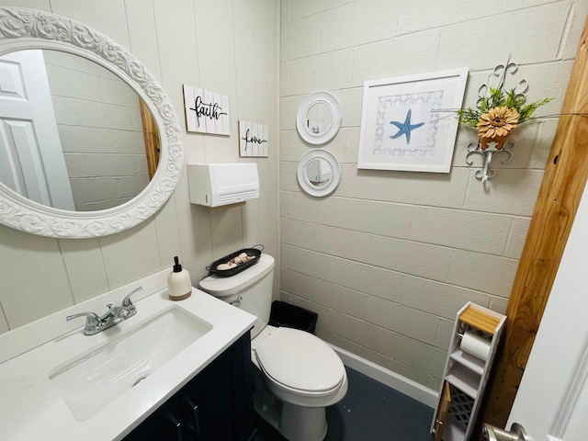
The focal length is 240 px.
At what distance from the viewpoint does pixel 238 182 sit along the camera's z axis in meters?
1.20

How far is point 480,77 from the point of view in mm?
1021

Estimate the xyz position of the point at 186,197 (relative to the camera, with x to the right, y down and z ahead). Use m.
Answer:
(-0.51, -0.11, 1.14)

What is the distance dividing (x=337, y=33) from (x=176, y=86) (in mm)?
881

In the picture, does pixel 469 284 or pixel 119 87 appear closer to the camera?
pixel 119 87

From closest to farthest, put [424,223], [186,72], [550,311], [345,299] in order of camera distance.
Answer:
[550,311]
[186,72]
[424,223]
[345,299]

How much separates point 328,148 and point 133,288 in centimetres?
120

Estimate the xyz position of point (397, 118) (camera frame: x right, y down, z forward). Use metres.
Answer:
(0.52, -0.51, 1.21)

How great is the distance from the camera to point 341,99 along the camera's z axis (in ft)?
4.41

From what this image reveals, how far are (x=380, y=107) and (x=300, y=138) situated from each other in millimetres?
492

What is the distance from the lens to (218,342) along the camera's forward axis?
2.73 feet

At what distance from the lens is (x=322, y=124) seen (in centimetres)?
142

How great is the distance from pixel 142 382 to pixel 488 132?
144 cm

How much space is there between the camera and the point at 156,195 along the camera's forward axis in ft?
3.32

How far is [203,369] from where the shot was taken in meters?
0.78

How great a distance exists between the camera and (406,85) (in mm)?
1163

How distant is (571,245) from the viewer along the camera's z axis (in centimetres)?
39

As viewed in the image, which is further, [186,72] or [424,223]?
[424,223]

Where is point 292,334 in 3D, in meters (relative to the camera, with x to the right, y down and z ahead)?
(-0.01, 0.64, 1.35)

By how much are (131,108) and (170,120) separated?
0.14 metres

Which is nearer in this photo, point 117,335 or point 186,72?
point 117,335

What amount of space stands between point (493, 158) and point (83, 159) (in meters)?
1.61

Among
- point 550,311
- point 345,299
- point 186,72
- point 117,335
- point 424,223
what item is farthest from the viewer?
point 345,299
